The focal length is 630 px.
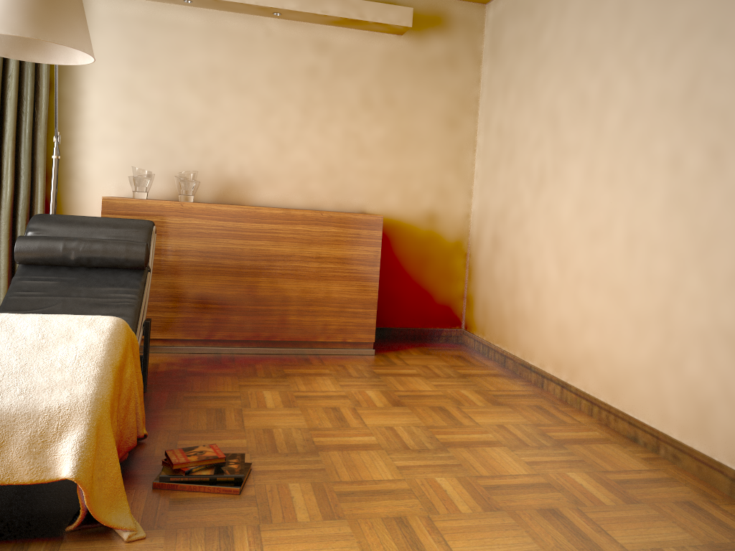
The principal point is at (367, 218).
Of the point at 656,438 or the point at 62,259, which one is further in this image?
the point at 62,259

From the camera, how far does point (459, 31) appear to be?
4.58m

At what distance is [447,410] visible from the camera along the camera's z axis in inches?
119

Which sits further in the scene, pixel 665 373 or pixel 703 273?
pixel 665 373

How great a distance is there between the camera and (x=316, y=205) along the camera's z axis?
437cm

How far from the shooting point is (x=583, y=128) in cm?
331

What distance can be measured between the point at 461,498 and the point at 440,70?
316 cm

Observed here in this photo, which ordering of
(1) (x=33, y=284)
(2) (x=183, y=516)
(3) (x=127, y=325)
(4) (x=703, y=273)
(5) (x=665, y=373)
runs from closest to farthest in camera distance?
(2) (x=183, y=516) → (3) (x=127, y=325) → (4) (x=703, y=273) → (5) (x=665, y=373) → (1) (x=33, y=284)

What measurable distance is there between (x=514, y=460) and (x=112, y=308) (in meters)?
1.80

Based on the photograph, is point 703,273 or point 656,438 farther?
point 656,438

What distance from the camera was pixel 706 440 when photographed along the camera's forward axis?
2391 mm

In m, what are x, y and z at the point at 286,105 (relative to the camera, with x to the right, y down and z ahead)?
(-0.55, -0.77, 4.30)

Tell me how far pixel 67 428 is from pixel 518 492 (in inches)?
57.3

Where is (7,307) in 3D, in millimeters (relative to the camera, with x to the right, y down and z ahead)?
(-1518, 375, 2674)

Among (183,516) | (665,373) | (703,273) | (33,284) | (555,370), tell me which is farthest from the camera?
(555,370)

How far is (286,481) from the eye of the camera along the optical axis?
214 cm

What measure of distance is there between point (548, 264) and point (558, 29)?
4.41 ft

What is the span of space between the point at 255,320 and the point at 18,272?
138 centimetres

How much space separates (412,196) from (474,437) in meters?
2.15

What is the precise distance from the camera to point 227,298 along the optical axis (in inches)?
150

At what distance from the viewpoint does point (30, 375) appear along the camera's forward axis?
1.76 m

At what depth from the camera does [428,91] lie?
4.53 m

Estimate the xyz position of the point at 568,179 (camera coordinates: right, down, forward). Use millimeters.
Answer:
(1085, -214, 3428)
